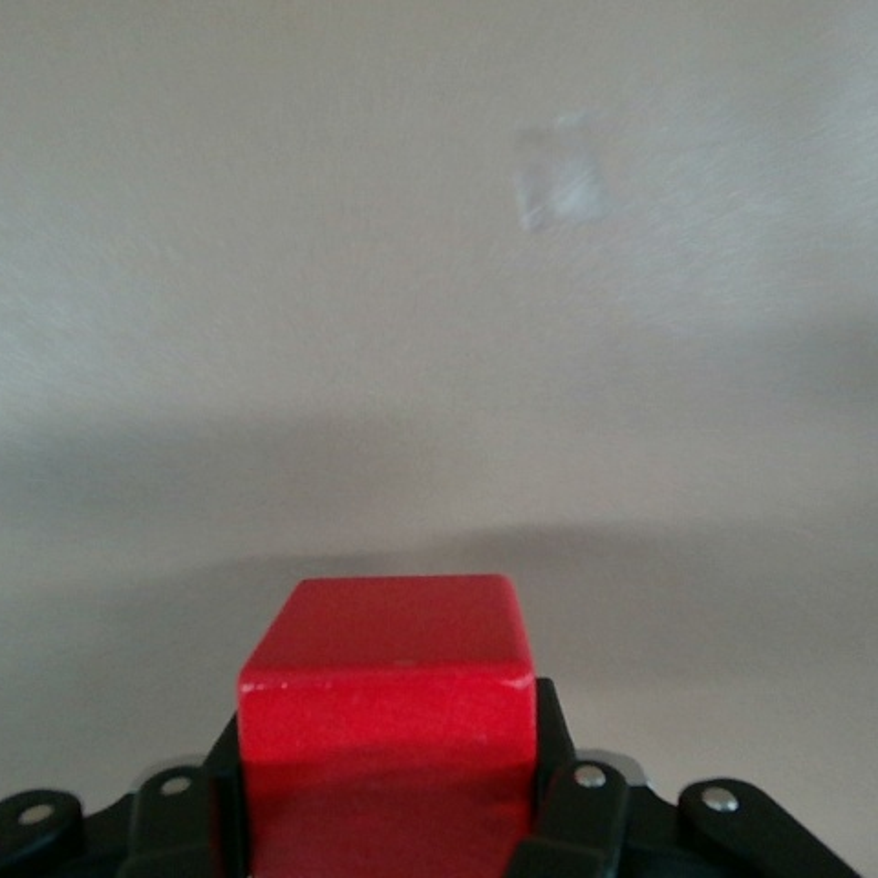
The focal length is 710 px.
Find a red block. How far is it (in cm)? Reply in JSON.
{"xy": [388, 690], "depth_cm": 11.3}
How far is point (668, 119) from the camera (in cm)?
19.9
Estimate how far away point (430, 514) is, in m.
0.213
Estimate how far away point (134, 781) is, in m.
0.224
